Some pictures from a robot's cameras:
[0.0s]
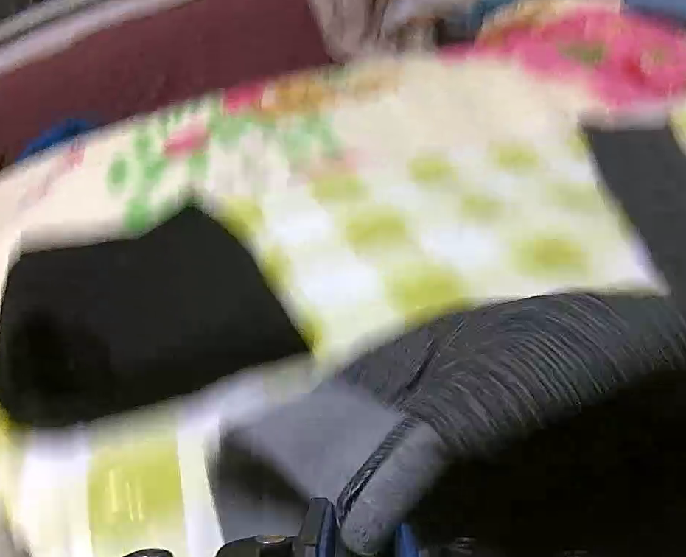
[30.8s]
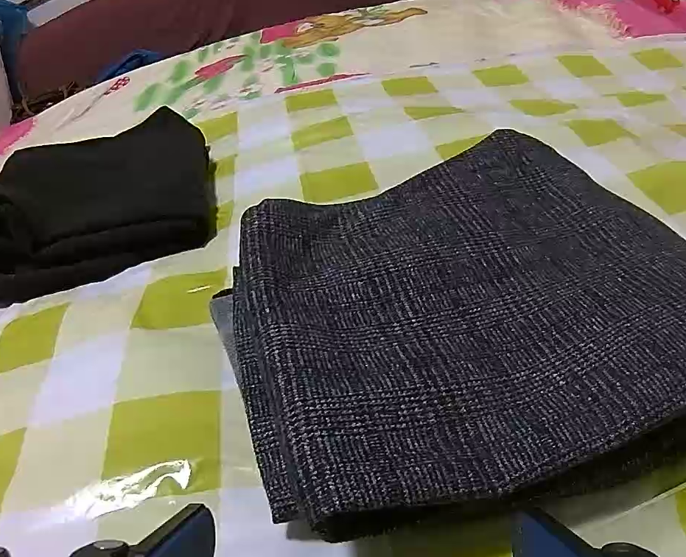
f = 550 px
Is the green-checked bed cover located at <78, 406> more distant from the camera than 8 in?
yes
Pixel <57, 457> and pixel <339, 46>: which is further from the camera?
pixel <339, 46>
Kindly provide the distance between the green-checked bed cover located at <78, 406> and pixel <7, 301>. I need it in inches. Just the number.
7.5
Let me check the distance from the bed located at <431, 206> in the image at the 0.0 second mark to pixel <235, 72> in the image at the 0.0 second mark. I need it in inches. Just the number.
68.9
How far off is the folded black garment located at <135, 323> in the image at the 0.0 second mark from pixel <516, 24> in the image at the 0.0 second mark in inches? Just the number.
45.9
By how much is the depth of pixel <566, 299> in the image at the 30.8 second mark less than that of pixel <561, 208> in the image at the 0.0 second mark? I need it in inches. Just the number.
11.5
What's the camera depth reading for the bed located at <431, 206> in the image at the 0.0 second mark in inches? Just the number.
21.2
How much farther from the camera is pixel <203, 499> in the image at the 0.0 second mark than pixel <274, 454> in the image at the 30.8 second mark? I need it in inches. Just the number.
4.0
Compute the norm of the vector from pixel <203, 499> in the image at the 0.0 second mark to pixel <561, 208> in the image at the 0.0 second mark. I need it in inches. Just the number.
16.5
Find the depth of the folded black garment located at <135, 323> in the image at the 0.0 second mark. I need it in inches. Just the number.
14.4
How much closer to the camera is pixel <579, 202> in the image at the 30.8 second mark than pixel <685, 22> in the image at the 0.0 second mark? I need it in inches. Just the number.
20.3
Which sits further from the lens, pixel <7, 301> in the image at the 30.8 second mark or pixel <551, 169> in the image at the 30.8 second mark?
pixel <7, 301> in the image at the 30.8 second mark
